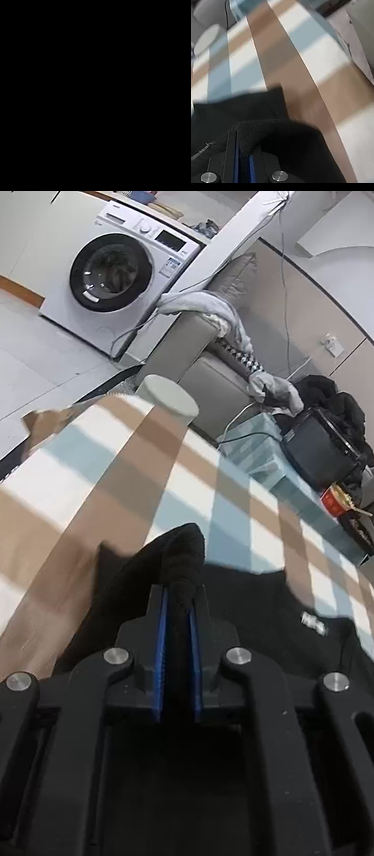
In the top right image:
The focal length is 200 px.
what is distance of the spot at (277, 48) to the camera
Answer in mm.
The spot at (277, 48) sits about 336mm away.
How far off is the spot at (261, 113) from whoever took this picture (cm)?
It's 26.2cm away.
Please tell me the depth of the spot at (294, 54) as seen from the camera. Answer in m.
0.304m.
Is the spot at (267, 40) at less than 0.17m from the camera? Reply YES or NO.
NO.
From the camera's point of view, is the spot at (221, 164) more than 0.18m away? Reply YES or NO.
NO.
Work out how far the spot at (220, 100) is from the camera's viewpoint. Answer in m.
0.329m, roughly.
